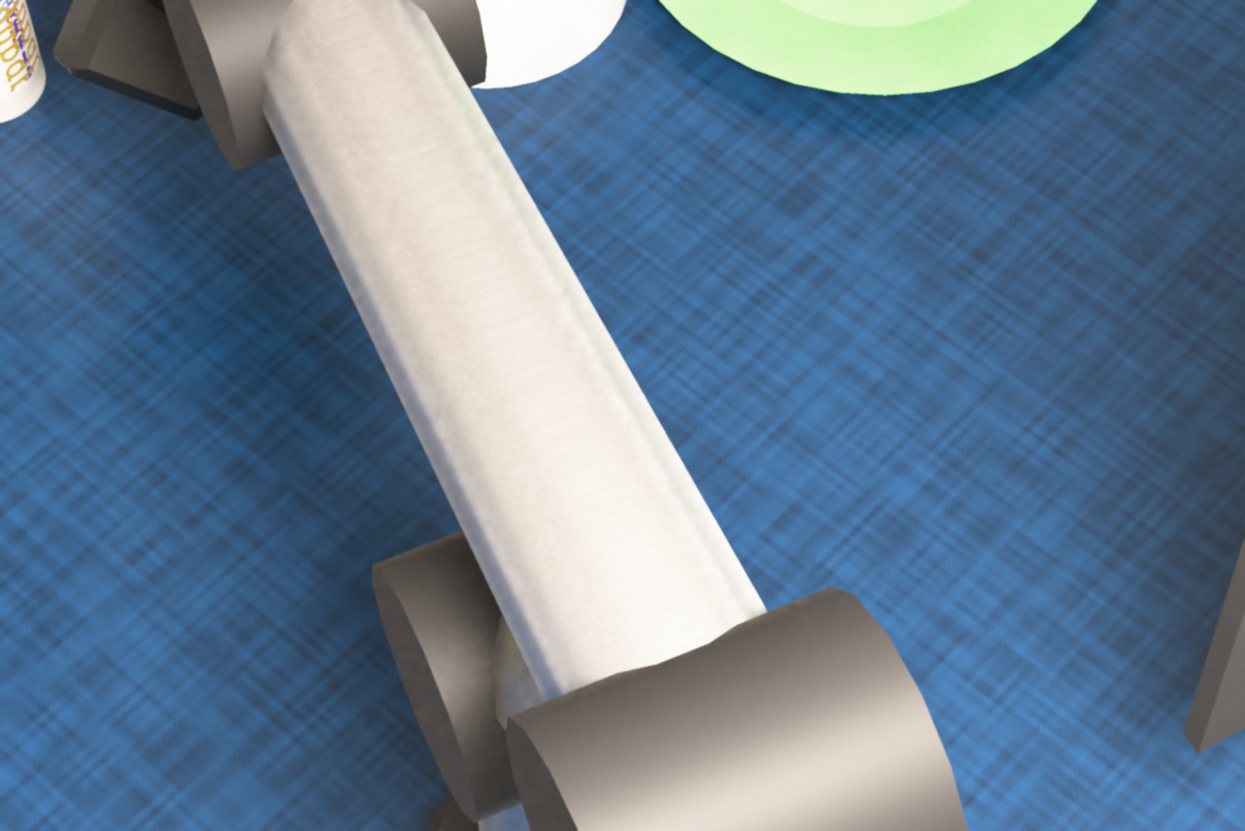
Question: Check if pixel column 86, row 461 is closer to camera than pixel column 407, row 379. Answer yes or no.
Answer: no

Question: Estimate how far from the lens pixel column 960, row 26 is. Use a full sentence.
Answer: Pixel column 960, row 26 lies at roughly 118 centimeters from the camera.

Question: Which of the two, pixel column 260, row 120 or pixel column 61, row 1, is further from the camera? Use a full sentence.
Answer: In this photo, of pixel column 260, row 120 and pixel column 61, row 1, the more distant one is pixel column 61, row 1.

Question: Pixel column 318, row 247: less than 190 centimeters from camera? Answer yes or no.
Answer: yes

Question: Guess how far pixel column 151, row 91 is from the lens. Use a full sentence.
Answer: From where the picture was taken, pixel column 151, row 91 is about 105 centimeters away.

Question: What is the direct line distance between pixel column 260, row 120 and pixel column 407, row 379? Use a full sentence.
Answer: Pixel column 260, row 120 and pixel column 407, row 379 are 15 centimeters apart.

